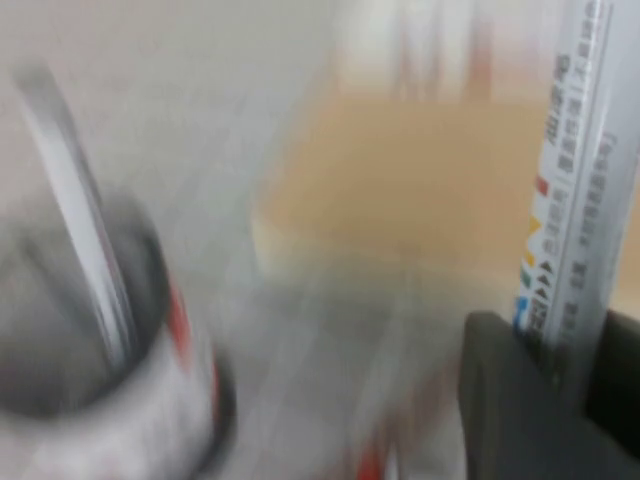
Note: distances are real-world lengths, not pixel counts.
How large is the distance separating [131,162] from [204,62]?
12.2 centimetres

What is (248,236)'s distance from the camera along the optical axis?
38.9cm

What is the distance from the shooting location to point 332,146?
0.382 meters

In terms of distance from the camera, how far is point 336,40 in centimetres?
51.0

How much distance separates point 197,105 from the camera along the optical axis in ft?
1.623

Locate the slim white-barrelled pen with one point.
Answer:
[576,190]

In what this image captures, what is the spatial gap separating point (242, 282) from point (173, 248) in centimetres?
6.2

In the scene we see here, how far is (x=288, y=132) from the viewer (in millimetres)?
449

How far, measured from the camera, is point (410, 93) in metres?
0.401

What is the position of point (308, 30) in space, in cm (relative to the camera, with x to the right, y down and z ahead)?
(-0.3, -18.7, 52.3)

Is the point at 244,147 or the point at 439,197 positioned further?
the point at 244,147

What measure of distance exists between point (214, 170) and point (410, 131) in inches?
5.82

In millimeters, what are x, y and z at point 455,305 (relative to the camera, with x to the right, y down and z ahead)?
(76, 31, 320)

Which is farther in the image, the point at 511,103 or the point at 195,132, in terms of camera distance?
the point at 195,132

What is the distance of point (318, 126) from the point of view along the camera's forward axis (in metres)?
0.399

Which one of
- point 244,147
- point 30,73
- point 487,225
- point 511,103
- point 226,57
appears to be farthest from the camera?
point 30,73

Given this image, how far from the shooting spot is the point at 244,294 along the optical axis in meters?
0.359

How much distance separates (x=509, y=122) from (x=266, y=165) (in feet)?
0.544
